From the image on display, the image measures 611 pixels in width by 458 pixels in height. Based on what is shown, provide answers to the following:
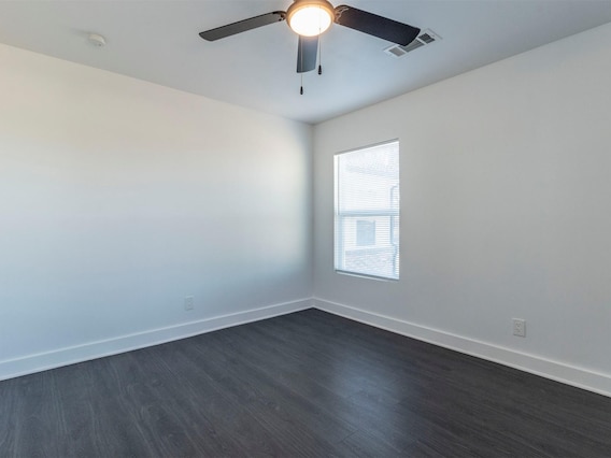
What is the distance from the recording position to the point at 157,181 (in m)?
3.21

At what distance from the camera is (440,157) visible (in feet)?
10.7

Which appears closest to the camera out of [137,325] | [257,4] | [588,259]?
[257,4]

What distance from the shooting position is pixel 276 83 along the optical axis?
3199mm

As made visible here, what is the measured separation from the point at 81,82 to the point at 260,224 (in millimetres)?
2257

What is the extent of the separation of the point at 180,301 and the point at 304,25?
278 cm

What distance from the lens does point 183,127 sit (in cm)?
338

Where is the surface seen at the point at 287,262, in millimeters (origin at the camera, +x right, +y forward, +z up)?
(-241, 4345, -448)

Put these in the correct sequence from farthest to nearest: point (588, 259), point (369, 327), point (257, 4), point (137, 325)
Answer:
point (369, 327)
point (137, 325)
point (588, 259)
point (257, 4)

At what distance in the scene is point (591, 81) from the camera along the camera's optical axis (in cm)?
245

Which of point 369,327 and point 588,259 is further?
point 369,327

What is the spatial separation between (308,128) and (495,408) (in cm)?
369

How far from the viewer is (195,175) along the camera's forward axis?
11.4 ft

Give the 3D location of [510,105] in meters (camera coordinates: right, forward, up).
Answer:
(1.70, 2.82, 1.03)

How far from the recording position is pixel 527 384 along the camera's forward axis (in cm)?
250

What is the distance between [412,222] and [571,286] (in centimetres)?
139

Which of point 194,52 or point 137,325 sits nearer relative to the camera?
point 194,52

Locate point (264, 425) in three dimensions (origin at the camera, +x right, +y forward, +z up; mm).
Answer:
(-251, 1958, -1176)

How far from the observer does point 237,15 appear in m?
2.15

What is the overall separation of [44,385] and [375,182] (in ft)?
11.9

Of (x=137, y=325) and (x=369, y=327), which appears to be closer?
(x=137, y=325)

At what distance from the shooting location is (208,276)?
359 cm

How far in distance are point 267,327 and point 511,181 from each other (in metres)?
2.79
